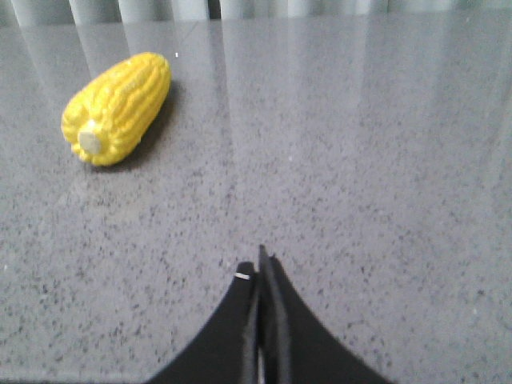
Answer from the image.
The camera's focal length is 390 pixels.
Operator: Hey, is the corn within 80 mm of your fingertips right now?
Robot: No.
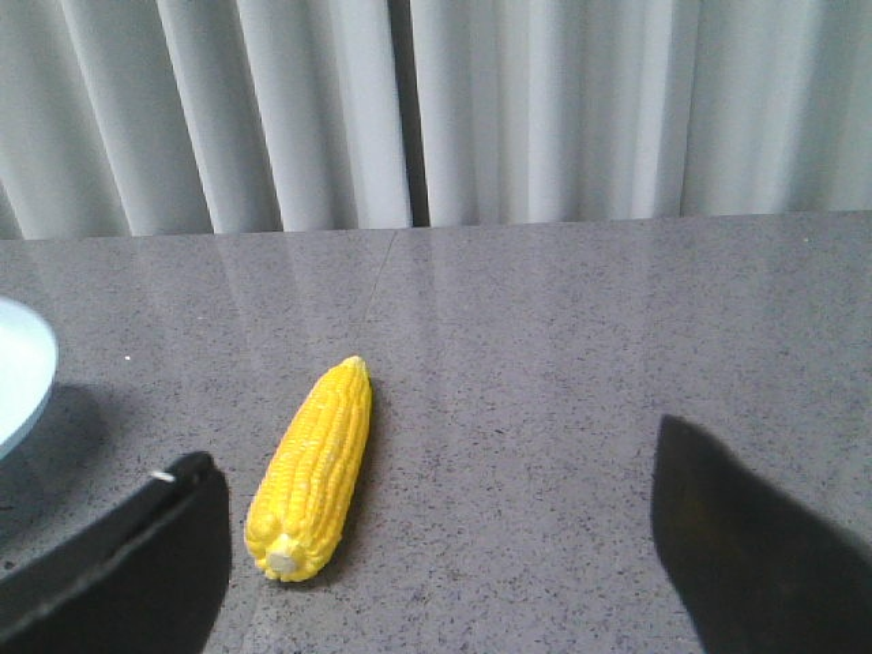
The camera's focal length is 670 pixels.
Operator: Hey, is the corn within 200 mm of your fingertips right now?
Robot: No.
